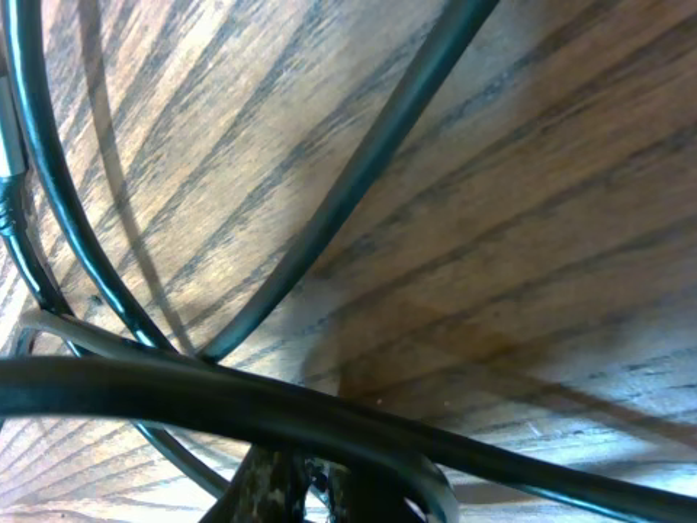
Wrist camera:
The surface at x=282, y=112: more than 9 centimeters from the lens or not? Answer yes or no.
no
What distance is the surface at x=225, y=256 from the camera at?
The surface at x=225, y=256 sits about 8.6 centimeters away.
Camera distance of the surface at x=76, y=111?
It's 8.3 centimeters away.
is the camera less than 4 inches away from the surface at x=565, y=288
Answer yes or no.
yes
